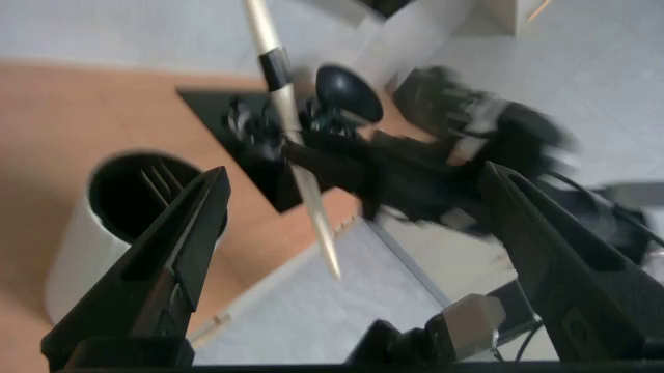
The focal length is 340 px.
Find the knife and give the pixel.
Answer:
[301,187]

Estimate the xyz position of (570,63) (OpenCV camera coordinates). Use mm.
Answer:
(1187, -628, 1619)

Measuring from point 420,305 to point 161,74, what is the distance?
2105mm

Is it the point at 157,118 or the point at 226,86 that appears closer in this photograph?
the point at 157,118

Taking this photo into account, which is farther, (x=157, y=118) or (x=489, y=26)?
(x=489, y=26)

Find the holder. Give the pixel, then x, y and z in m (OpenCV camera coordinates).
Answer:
(93, 249), at (-0.201, 0.049, 0.286)

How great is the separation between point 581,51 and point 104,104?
1.971m

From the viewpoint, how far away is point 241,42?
916 mm

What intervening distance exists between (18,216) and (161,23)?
1.639 ft

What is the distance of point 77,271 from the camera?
12.26 inches

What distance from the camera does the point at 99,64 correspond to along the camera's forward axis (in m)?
0.670

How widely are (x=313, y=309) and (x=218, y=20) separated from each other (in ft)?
4.690

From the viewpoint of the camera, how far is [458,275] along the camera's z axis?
2.065m

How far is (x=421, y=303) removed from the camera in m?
2.296

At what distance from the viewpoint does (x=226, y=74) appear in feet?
3.181

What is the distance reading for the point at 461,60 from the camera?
1849 millimetres

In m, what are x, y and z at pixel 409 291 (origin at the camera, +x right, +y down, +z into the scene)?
(0.552, 0.684, 2.289)

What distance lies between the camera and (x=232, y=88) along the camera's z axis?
0.944 meters

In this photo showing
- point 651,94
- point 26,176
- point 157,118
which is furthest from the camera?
point 651,94
